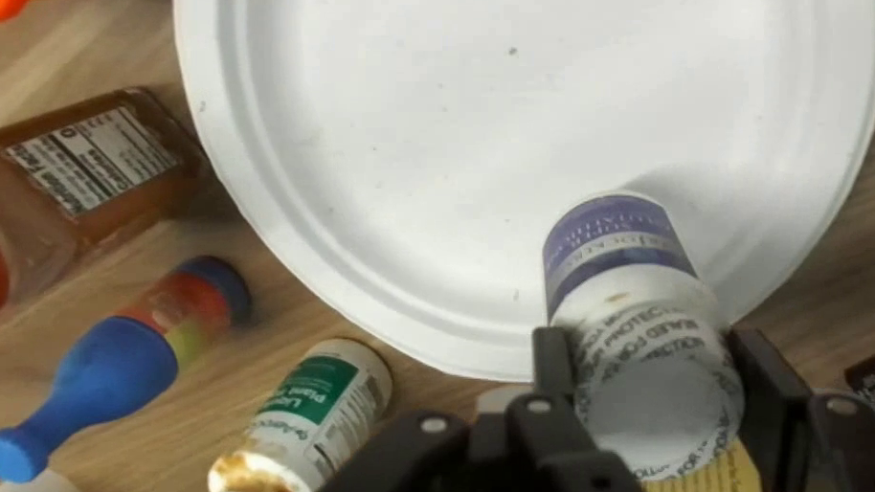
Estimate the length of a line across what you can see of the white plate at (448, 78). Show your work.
True size ≈ 21.4 cm
Edges: (211, 154), (863, 154)
Size in the image = 863 − 211 = 652 px
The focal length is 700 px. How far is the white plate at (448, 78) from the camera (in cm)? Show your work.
Distance = focal length × true size ÷ size in the image = 700 × 21.4 ÷ 652 = 23.0 cm
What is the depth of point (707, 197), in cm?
23.6
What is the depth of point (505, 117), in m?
0.24
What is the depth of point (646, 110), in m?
0.23
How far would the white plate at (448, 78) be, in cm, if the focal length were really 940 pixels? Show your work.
Distance = focal length × true size ÷ size in the image = 940 × 21.4 ÷ 652 = 30.9 cm
